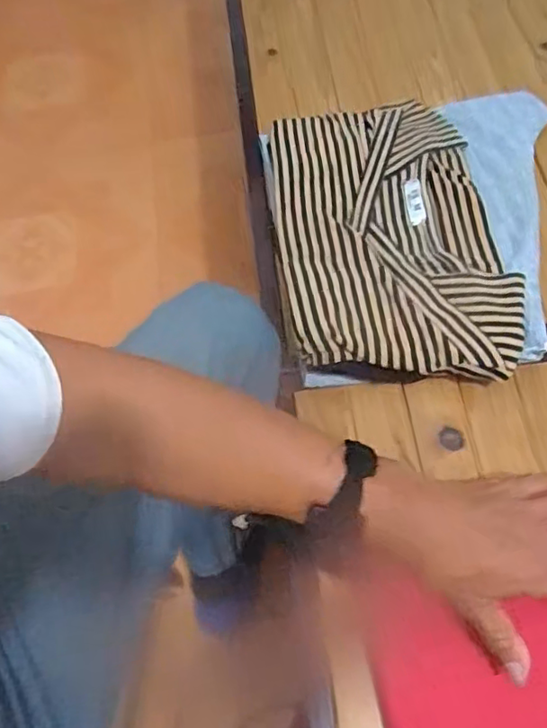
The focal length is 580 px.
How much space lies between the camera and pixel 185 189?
47.59 inches

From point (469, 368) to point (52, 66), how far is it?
53.80 inches

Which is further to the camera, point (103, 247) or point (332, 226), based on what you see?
point (103, 247)

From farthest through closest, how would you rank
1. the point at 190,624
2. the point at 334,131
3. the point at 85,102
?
the point at 85,102
the point at 190,624
the point at 334,131

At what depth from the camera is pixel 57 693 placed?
0.419 m

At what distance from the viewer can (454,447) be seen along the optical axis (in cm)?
51.4

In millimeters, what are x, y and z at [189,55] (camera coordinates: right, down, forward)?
(-199, -731, 1370)

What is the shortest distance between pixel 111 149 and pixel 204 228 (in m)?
0.379

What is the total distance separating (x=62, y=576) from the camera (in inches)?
17.58

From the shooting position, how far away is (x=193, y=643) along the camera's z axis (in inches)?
33.08

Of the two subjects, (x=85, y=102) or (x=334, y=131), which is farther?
(x=85, y=102)

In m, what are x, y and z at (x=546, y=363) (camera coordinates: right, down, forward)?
(0.251, 0.000, 0.532)

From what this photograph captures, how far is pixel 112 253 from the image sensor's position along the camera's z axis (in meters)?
1.168

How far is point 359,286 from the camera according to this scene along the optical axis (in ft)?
1.760

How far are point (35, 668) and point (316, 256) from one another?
1.346ft

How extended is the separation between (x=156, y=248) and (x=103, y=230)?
5.60 inches

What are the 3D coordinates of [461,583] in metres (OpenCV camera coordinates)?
(0.124, 0.145, 0.381)

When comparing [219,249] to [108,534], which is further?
[219,249]

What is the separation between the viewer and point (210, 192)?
3.850 feet

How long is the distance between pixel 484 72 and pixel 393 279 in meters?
0.395

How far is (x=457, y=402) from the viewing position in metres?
0.525

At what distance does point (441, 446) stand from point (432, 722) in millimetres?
213

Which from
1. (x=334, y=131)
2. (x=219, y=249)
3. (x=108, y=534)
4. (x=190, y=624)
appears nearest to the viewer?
(x=108, y=534)
